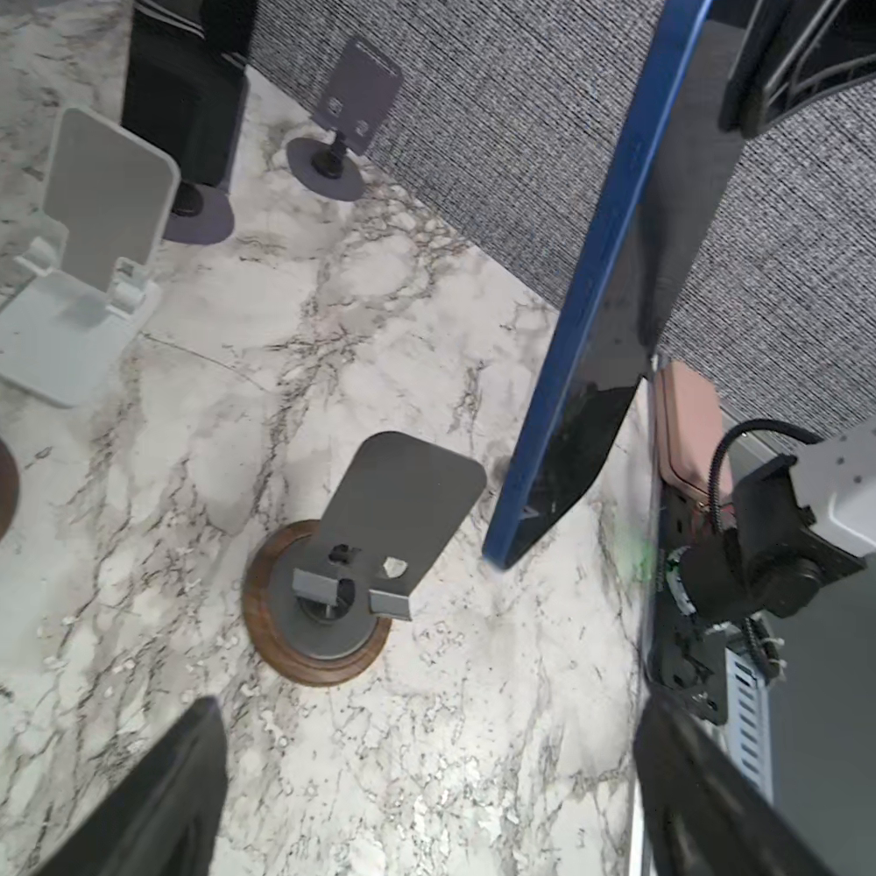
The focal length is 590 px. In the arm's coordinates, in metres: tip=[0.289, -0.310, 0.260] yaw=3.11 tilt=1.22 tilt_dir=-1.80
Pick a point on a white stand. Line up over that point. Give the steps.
White stand: at (57, 337)
Where the gripper would land: (161, 861)
Offset right in the image ≈ -0.127 m
Offset up in the image ≈ 0.235 m
Image right, in the arm's axes = (cos(yaw), sin(yaw)) = (cos(3.11), sin(3.11)) = (-1.000, 0.032)
Image up, in the arm's axes = (-sin(yaw), cos(yaw)) = (-0.032, -1.000)
Move = offset right × image right + offset up × image up = -0.127 × (-1.000, 0.032) + 0.235 × (-0.032, -1.000) = (0.119, -0.239) m
Target = tip + move = (0.289, -0.310) + (0.119, -0.239) = (0.408, -0.549) m
Distance to move = √(0.119² + (-0.239)²) = 0.267 m
Lined up before moving (within 0.02 m)? 0.267 ≥ 0.02, so no
